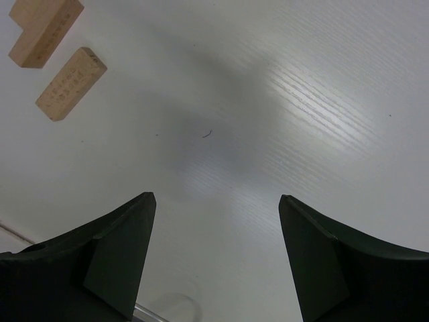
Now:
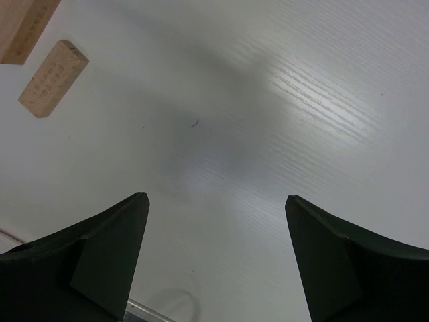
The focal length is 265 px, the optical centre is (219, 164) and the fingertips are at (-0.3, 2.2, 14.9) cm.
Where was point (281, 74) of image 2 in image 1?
[277, 80]
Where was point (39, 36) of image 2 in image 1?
[59, 42]
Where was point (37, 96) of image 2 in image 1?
[54, 100]
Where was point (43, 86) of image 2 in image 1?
[61, 90]
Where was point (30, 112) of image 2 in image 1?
[46, 115]
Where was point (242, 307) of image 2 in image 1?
[240, 312]
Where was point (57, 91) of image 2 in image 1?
[74, 96]
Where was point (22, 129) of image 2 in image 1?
[36, 131]
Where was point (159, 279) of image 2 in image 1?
[163, 283]
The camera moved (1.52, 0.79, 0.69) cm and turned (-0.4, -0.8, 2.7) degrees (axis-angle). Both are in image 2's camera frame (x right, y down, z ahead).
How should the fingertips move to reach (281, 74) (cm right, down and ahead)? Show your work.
Same point in image 1: (277, 80)
Lens distortion: small
With the camera's turn undone = (277, 80) rotated by (0.4, 0.8, -2.7) degrees = (277, 75)
Parallax in x = 277 - 281 = -4 px, too small to triangulate
Estimated depth ≈ 22.2 cm
Right of the camera = (x - centre x) × depth / focal length = (281 - 219) × 22.2 / 265 = 5.2 cm
Down from the camera = (y - centre y) × depth / focal length = (74 - 164) × 22.2 / 265 = -7.5 cm
Offset = (right, down, depth) - fingertips = (5.2, -7.5, 22.2) - (-0.3, 2.2, 14.9) = (5.5, -9.7, 7.3) cm
Would closing now pinch that exact spot? no
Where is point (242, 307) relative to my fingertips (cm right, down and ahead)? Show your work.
Same point in image 1: (240, 312)
Lens distortion: small
With the camera's turn undone = (240, 312) rotated by (0.4, 0.8, -2.7) degrees = (251, 309)
Parallax in x = 251 - 242 = 9 px, too small to triangulate
Estimated depth ≈ 30.8 cm
Right of the camera ≈ 2.7 cm
Down from the camera ≈ 16.8 cm
Offset = (right, down, depth) - fingertips = (2.7, 16.8, 30.8) - (-0.3, 2.2, 14.9) = (3.0, 14.6, 15.9) cm
Would closing now pinch that exact spot? no
